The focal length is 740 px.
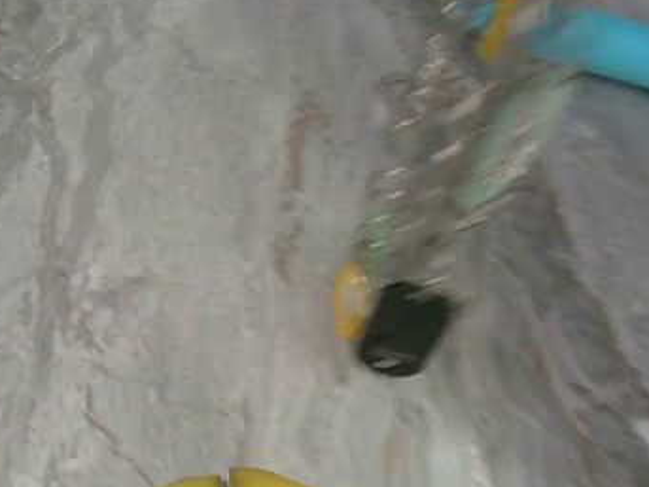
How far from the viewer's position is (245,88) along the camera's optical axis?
15.46 inches

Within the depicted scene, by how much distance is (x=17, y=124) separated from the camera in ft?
1.13

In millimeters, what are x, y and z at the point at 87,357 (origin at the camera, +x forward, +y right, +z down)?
(281, -93, 45)

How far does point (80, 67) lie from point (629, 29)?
0.30 m

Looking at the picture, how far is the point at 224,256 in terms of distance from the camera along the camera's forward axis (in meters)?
0.32

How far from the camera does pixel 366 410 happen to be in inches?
11.66

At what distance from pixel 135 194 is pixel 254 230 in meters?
0.06

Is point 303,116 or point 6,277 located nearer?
point 6,277

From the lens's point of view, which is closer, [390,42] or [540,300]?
[540,300]

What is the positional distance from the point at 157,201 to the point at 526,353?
0.17m

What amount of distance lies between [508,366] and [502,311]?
2.7 cm

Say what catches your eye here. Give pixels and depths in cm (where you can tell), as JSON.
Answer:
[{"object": "table", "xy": [103, 156], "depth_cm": 34.3}, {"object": "keys", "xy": [403, 330], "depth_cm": 23.0}, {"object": "keyring", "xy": [479, 139]}]

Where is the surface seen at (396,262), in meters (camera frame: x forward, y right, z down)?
(0.216, 0.020, 0.005)

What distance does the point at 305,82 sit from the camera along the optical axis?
0.41 m

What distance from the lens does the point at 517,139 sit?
188 millimetres

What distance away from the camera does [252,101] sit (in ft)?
1.27

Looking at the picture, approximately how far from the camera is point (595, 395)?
32.5cm

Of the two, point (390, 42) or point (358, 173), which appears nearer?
point (358, 173)
